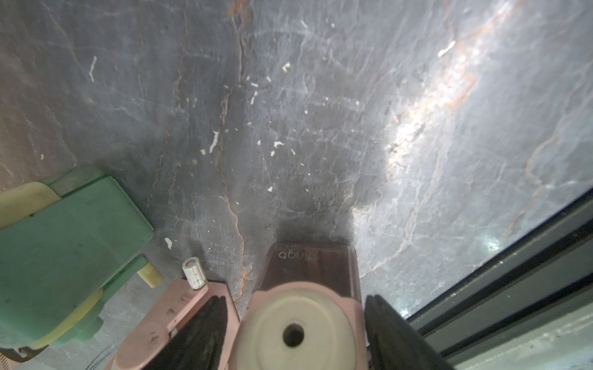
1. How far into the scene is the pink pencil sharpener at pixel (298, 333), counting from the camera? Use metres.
about 0.084 metres
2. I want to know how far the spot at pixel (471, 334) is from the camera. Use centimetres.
about 14.9 centimetres
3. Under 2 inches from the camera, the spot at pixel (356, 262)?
no
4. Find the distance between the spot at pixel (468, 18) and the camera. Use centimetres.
about 7.8 centimetres
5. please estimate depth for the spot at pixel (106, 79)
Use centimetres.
about 11.5 centimetres
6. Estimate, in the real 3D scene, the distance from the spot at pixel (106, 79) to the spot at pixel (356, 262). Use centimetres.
about 17.2 centimetres
